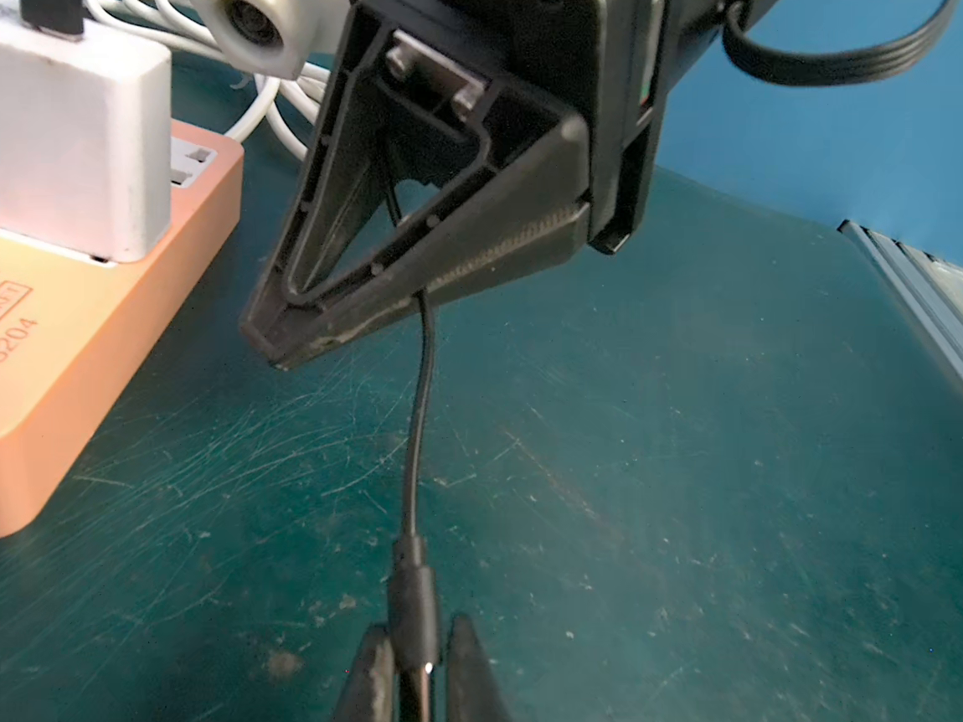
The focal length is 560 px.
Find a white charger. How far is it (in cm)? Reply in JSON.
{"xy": [58, 110], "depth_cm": 13.0}
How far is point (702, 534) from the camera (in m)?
0.183
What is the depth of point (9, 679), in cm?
10.7
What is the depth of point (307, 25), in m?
0.158
